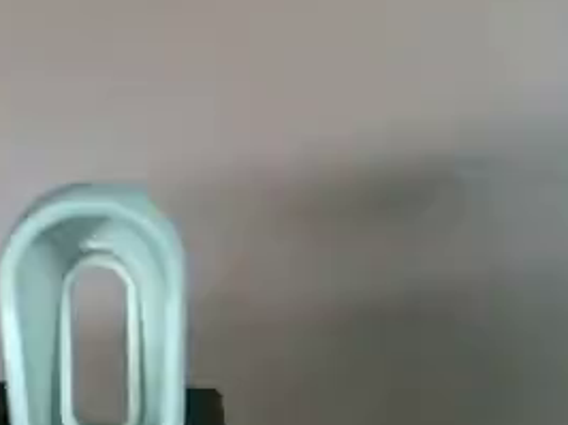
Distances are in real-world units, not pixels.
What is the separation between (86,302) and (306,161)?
10.6 cm

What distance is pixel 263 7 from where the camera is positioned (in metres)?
0.345

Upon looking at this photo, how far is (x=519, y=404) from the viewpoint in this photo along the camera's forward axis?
35.4 centimetres

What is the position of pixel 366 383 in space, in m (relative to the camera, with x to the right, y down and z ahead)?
(0.031, 0.068, 0.344)

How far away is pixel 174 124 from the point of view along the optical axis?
0.336 m

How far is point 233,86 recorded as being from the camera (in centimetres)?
34.1

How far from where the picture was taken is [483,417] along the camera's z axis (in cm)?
35.1

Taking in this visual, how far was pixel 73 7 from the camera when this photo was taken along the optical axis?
1.088ft

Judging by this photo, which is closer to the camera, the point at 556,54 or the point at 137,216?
the point at 137,216

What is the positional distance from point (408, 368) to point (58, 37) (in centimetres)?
19.5

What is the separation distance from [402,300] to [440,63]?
9.9cm

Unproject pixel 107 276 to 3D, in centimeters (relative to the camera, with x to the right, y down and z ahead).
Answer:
(-7.1, 2.6, 32.7)

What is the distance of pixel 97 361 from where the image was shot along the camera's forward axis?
32.6 cm

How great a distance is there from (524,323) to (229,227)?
0.410ft

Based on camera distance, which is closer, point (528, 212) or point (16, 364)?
point (16, 364)

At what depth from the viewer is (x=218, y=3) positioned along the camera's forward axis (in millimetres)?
342

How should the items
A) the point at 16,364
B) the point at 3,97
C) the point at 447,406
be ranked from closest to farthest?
the point at 16,364, the point at 3,97, the point at 447,406

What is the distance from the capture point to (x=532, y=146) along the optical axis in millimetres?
360

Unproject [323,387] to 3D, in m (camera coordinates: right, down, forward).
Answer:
(0.014, 0.069, 0.341)

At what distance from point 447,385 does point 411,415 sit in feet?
0.062

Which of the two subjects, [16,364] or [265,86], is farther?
[265,86]

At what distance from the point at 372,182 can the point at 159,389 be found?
0.212 meters

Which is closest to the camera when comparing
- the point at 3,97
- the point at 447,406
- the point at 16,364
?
the point at 16,364
